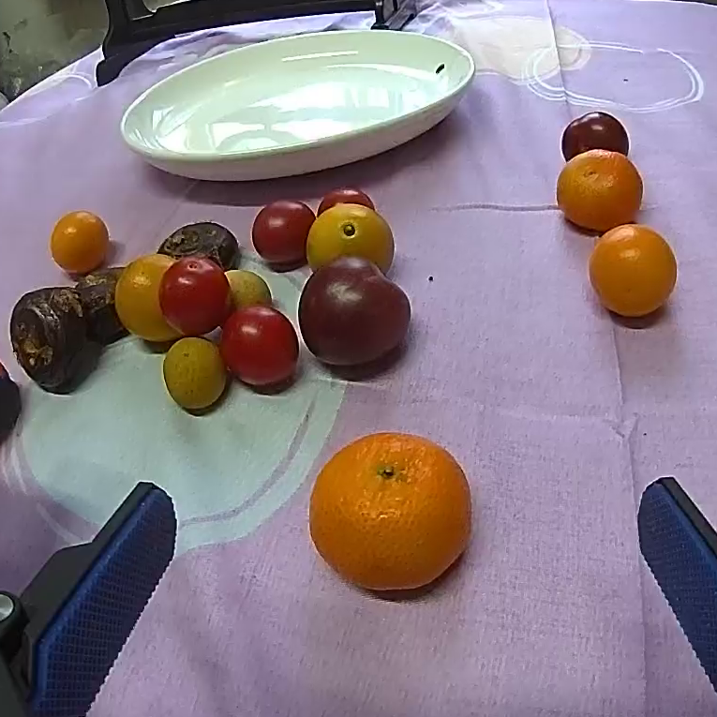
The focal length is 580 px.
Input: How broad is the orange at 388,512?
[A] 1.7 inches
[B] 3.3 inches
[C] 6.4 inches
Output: [A] 1.7 inches
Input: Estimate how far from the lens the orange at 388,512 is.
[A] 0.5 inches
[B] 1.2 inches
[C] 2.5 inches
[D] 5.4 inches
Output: [D] 5.4 inches
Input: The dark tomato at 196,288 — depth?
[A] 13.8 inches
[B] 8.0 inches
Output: [B] 8.0 inches
